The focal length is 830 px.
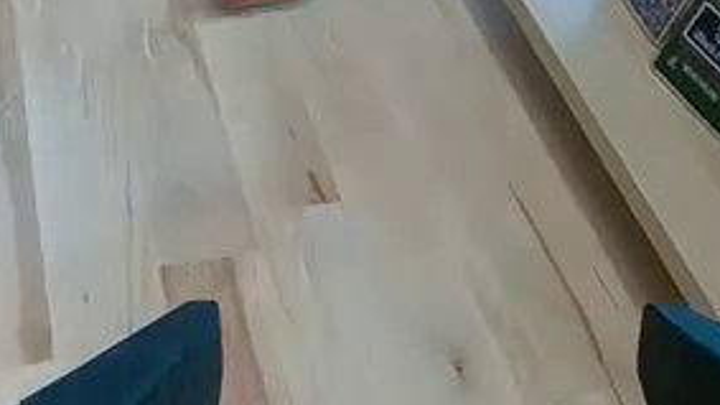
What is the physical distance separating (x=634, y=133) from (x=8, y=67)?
29.8 centimetres

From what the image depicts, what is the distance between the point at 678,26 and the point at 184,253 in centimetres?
25.6

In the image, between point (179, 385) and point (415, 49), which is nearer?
point (179, 385)

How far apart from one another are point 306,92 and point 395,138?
2.03 inches

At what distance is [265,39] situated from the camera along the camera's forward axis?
43.8cm

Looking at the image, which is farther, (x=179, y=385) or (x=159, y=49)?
(x=159, y=49)

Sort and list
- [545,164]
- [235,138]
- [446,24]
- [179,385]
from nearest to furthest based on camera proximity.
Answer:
[179,385], [235,138], [545,164], [446,24]

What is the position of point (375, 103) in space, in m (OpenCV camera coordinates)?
(0.008, -0.051, 0.426)

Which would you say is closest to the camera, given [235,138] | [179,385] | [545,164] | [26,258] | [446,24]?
[179,385]

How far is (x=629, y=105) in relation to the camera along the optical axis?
0.397 metres

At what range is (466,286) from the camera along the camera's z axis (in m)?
0.368

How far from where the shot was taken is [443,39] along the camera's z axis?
47.0 cm

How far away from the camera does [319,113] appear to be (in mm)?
413

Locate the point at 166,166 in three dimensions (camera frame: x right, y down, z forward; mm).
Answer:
(-87, -16, 372)

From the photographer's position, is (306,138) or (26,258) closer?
(26,258)

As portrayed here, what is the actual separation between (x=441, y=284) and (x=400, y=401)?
0.200 feet

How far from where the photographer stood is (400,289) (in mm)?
359

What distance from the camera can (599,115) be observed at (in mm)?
389

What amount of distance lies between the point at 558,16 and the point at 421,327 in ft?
0.612

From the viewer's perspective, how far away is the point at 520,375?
34.5cm

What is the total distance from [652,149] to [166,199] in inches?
8.80

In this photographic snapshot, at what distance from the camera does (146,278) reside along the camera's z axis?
33.5cm

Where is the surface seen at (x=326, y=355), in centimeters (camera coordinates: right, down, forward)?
(-1.3, 6.1, 33.2)
